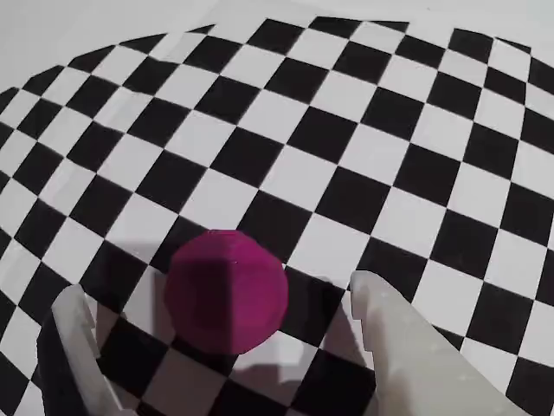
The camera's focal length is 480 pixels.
How much distance separates the camera from pixel (42, 19), in mm? Digits only. 218
Can you estimate how far pixel (180, 17) is from pixel (224, 67), in mm? Digits only. 47
Is pixel (194, 399) located more distant from the camera compared to pixel (39, 249)? Return a boolean. false
Pixel (86, 245) is how far from the camera, in mm? Digits only. 149
How far back from the lens is pixel (224, 67), in mm? Digits only. 188
Could you estimate how far pixel (180, 17) is from the camera, in mm? Digits only. 206
For the log: distance between pixel (194, 399) and pixel (39, 249), in mm? Digits only. 81
Is pixel (237, 38) less than 300 millimeters from the camera? Return a boolean. true
